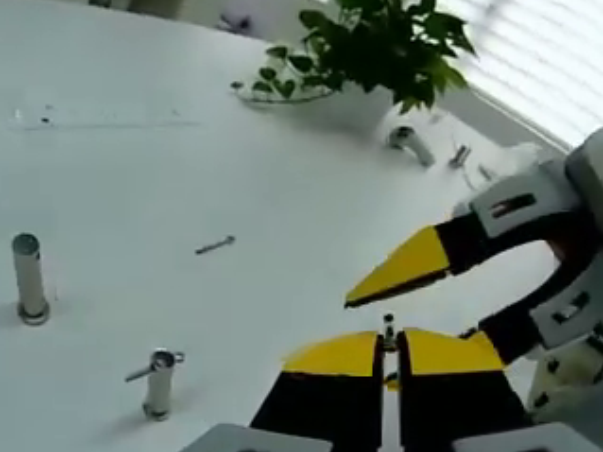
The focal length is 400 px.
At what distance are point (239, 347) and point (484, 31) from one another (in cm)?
255.7

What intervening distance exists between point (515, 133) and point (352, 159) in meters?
1.822

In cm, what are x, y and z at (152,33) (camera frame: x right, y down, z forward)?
(-39.3, -45.0, 86.6)

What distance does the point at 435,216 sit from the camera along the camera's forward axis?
0.687 meters

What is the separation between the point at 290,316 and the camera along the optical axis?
35.7 centimetres

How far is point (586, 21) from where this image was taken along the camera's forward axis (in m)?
1.723

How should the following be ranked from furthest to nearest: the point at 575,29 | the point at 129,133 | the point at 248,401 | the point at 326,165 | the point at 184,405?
the point at 575,29, the point at 326,165, the point at 129,133, the point at 248,401, the point at 184,405

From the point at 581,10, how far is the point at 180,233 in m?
2.578

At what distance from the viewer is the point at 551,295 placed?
0.155 metres

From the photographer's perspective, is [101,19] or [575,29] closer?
[101,19]

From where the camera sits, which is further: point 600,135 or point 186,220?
point 186,220

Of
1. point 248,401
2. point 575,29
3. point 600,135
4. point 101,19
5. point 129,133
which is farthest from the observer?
point 575,29

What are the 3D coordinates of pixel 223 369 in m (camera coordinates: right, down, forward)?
(-0.061, 0.107, 0.283)

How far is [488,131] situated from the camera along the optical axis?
2187mm

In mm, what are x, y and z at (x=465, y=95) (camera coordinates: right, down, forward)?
(1010, -799, 2235)

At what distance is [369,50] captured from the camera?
2.528 feet

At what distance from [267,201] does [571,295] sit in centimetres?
39.0

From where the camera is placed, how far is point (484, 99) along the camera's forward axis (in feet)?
7.129

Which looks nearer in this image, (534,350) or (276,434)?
(276,434)

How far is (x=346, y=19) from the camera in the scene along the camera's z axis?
797 mm

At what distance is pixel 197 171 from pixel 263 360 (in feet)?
0.870

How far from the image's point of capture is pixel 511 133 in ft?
6.900

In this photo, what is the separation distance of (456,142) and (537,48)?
1.327 metres
